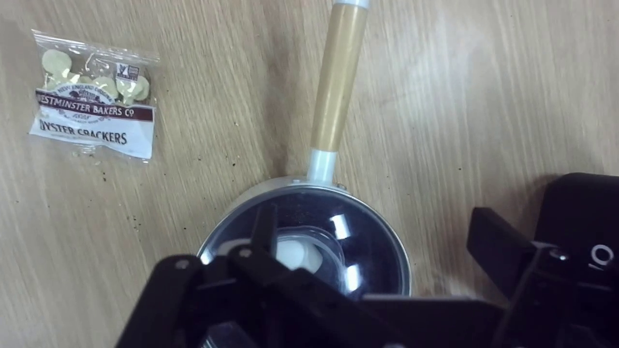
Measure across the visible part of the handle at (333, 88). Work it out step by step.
Real size ≈ 2.4 cm
Endpoints: (318, 86), (351, 92)
Apparent size = √((351 − 318)² + (92 − 86)²) = 34 px
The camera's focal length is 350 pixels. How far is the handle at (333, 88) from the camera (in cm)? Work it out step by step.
Depth = focal length × real size ÷ apparent size = 350 × 2.4 ÷ 34 = 24.7 cm
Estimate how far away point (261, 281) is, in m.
0.10
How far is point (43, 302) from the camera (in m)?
0.33
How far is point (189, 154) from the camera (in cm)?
32.7
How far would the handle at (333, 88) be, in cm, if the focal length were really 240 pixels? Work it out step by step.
Depth = focal length × real size ÷ apparent size = 240 × 2.4 ÷ 34 = 16.9 cm
